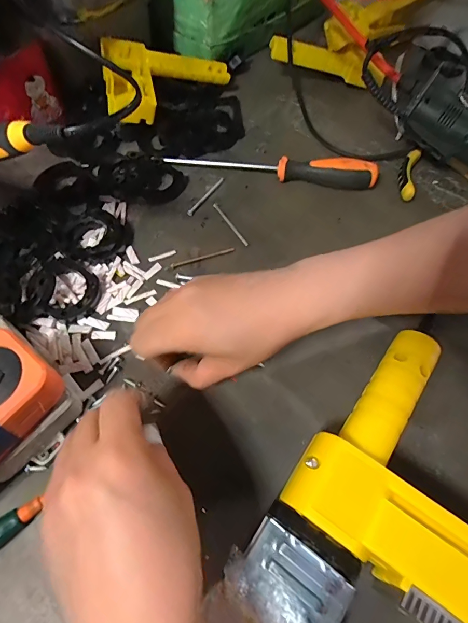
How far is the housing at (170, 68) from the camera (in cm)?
43.6
